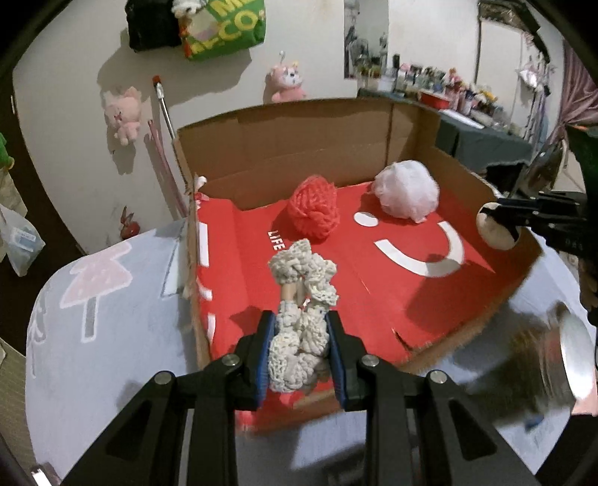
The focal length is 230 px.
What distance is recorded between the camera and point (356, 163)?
31.2 cm

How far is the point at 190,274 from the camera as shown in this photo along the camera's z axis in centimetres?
15.7

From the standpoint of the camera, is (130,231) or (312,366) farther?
(130,231)

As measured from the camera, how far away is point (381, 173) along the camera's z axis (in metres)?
0.281

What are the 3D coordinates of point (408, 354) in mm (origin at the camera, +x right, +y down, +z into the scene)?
(93, 81, 167)

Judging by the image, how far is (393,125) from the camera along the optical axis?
0.907ft

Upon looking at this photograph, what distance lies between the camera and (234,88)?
80.6cm

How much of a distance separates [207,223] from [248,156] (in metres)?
0.095

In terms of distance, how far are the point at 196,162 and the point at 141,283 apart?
159mm

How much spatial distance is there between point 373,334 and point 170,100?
44.45 inches

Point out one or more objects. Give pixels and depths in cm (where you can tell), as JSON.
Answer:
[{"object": "red-lined cardboard box", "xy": [410, 298], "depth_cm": 20.7}, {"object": "grey patterned cloth", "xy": [105, 298], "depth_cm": 21.4}, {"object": "red yarn ball", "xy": [313, 211], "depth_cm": 23.9}, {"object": "cream crocheted scrunchie", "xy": [299, 298], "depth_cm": 12.0}, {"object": "white mesh puff", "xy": [407, 190]}, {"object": "shiny round metal tin", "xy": [564, 358]}]

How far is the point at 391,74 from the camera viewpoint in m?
0.885

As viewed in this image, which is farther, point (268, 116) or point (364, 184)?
point (364, 184)

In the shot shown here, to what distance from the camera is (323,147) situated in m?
0.277

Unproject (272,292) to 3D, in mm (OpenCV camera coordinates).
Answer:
(-26, 32, 220)

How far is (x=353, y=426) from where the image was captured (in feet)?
0.459

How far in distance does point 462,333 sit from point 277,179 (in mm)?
274

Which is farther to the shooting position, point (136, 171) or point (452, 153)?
point (136, 171)
